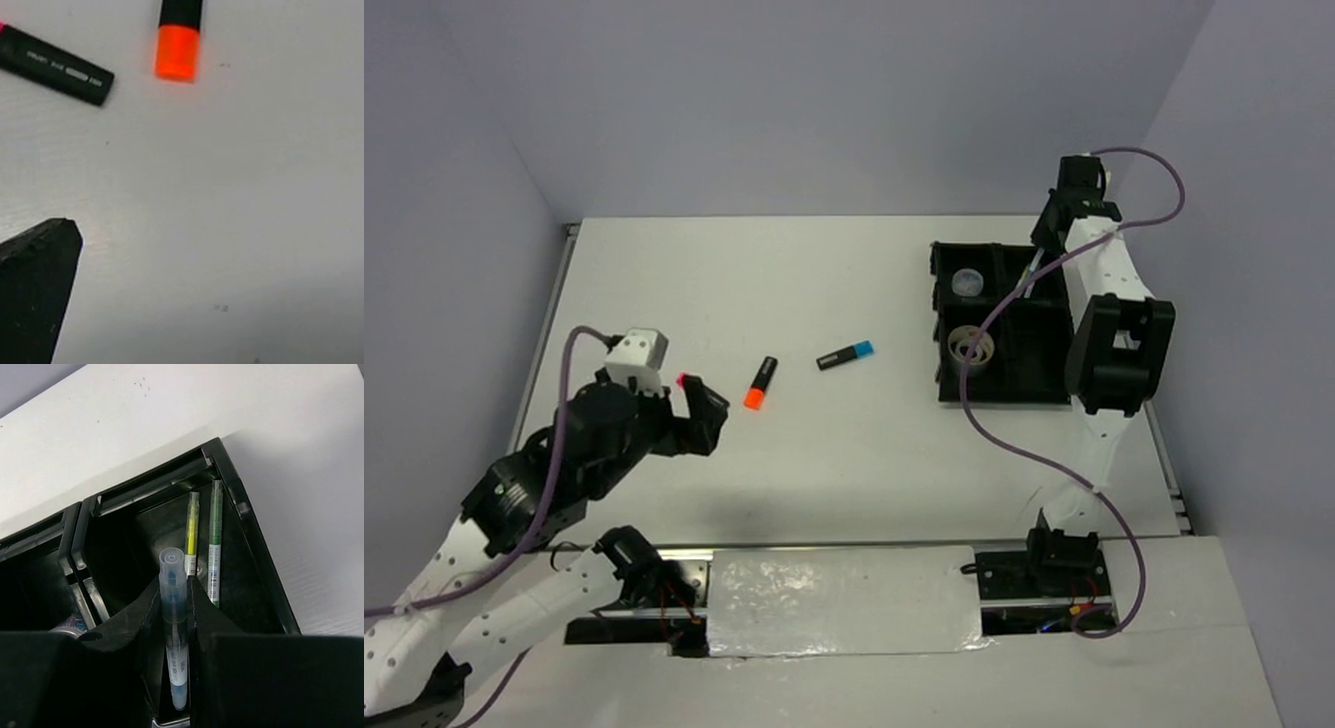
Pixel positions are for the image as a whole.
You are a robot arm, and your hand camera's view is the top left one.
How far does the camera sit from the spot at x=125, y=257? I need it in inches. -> 14.9in
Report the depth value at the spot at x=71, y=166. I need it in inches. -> 15.1in
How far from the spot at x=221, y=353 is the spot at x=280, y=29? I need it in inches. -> 8.7in
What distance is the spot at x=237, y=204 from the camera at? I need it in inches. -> 15.4in
